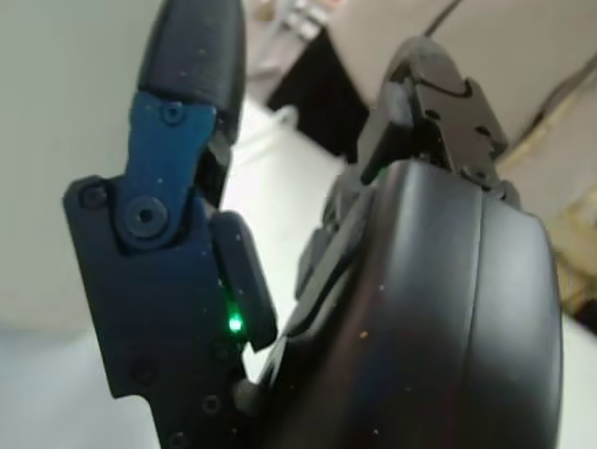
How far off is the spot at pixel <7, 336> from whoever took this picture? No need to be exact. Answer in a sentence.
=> Measured from the camera, the spot at pixel <7, 336> is 18 centimeters away.
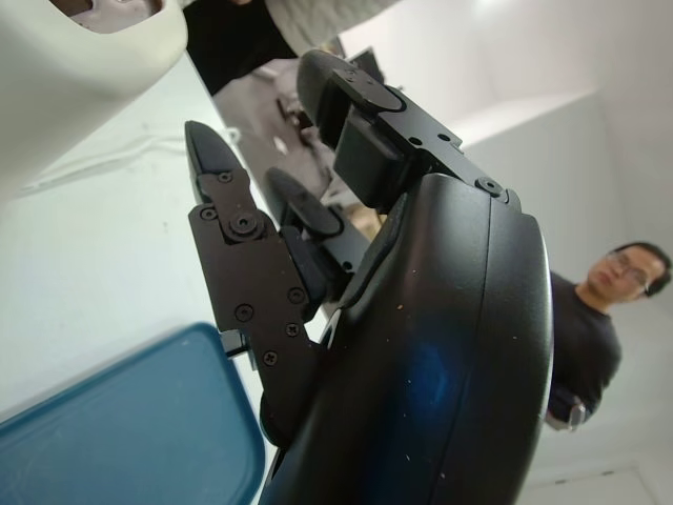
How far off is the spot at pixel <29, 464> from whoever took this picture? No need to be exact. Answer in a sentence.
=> Measured from the camera, the spot at pixel <29, 464> is 17 centimeters away.
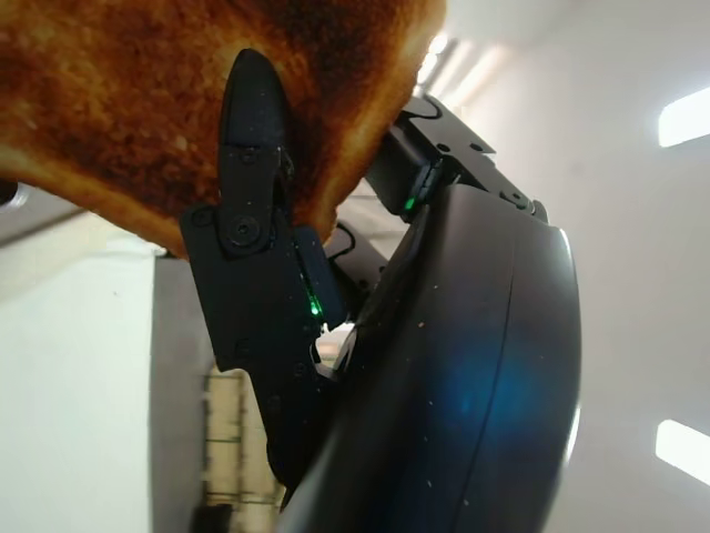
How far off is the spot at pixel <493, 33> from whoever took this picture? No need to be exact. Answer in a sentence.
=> Measured from the camera, the spot at pixel <493, 33> is 334 centimeters away.
